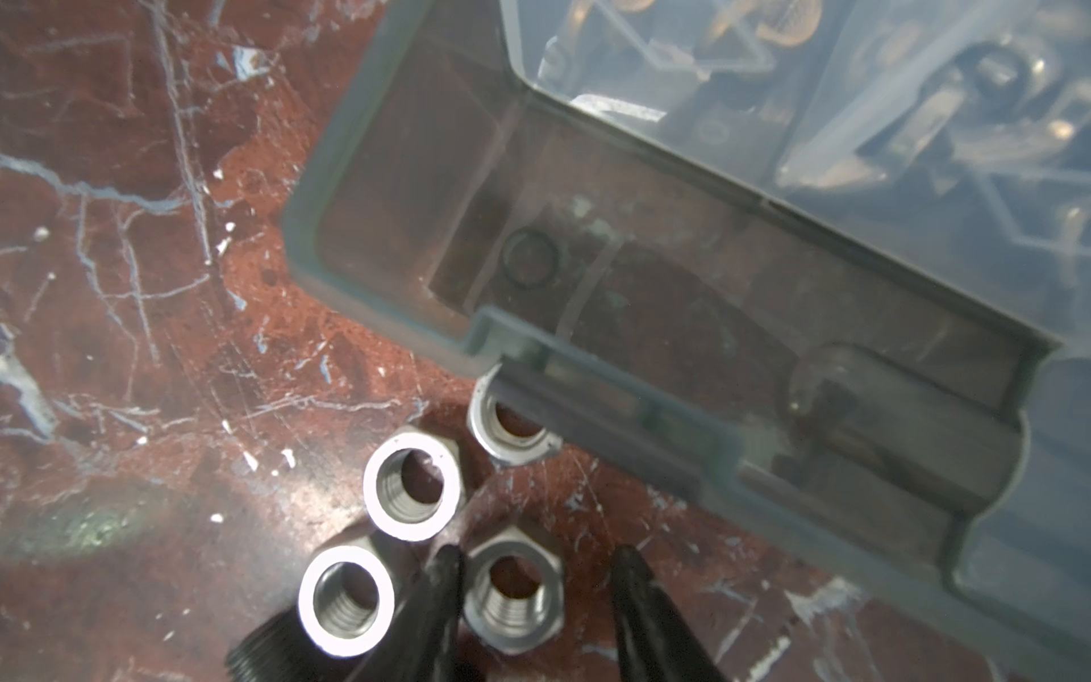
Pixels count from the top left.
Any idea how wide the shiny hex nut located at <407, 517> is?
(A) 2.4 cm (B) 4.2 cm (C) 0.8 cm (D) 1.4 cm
(A) 2.4 cm
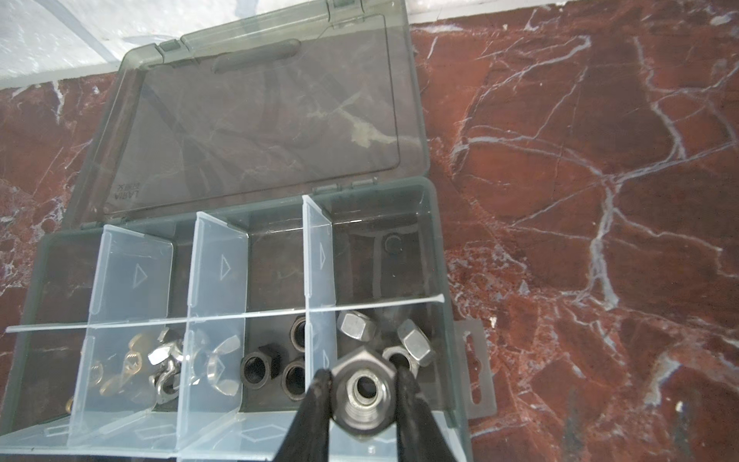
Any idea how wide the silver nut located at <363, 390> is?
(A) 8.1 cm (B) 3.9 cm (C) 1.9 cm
(C) 1.9 cm
